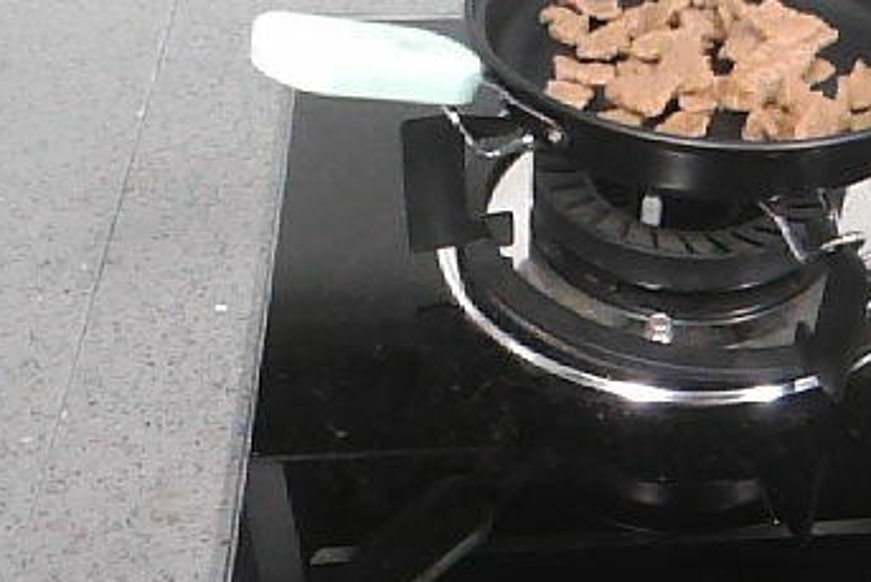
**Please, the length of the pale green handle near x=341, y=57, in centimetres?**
Probably 6.2 centimetres.

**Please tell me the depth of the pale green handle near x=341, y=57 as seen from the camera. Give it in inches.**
Depth: 12.4 inches.

